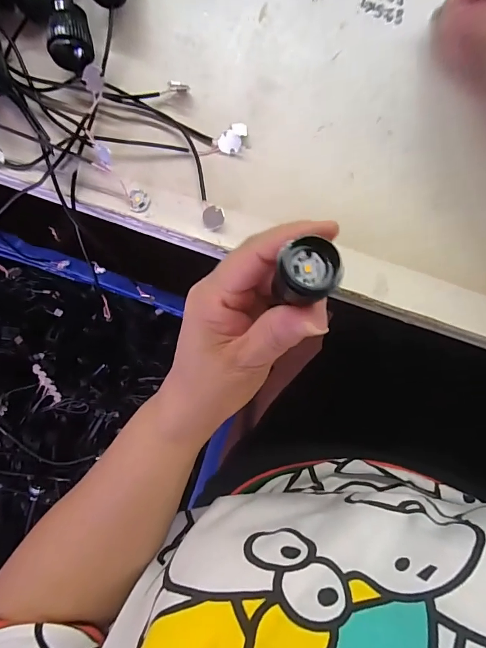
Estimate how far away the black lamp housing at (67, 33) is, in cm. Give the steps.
Opposite edges: (70, 0), (70, 72)
Real size ≈ 4.9 cm
Size in the image = 72 − 0 = 72 px
Focal length ≈ 390 px
Depth = focal length × real size ÷ size in the image = 390 × 4.9 ÷ 72 = 26.5 cm
